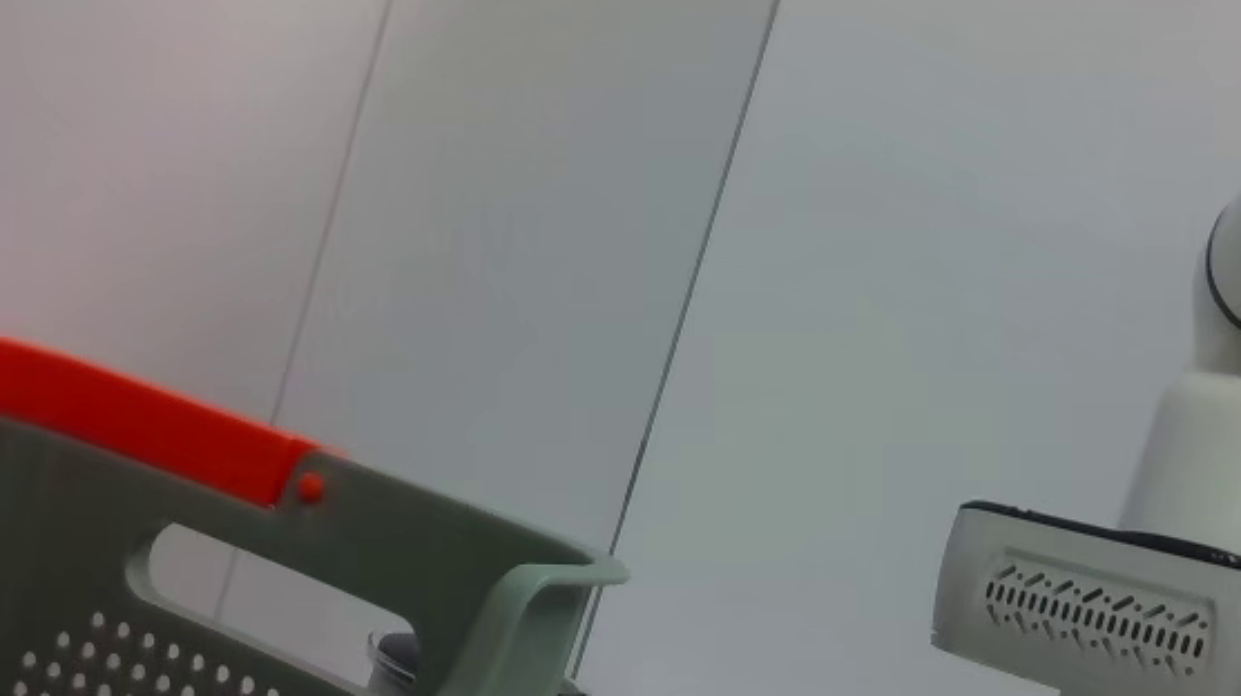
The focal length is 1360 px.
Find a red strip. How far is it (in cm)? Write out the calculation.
Position in the image: (135, 422)
Opposite edges: (145, 461), (170, 390)
Span in the image = √((170 − 145)² + (461 − 390)²) = 75 px
Actual span ≈ 2.4 cm
Depth = focal length × actual span / span in the image = 1360 × 2.4 / 75 = 43.5 cm
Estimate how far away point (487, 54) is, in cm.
64.3
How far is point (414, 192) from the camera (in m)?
0.628
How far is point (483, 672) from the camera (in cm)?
28.3
